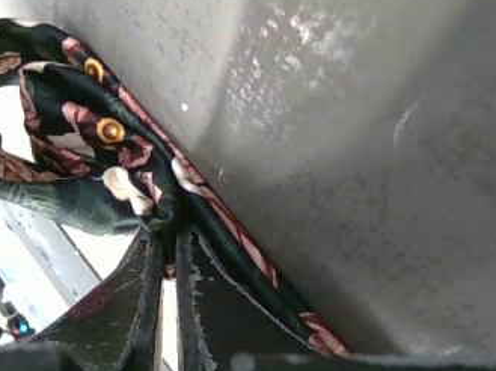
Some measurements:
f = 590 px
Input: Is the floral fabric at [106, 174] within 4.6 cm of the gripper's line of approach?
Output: Yes
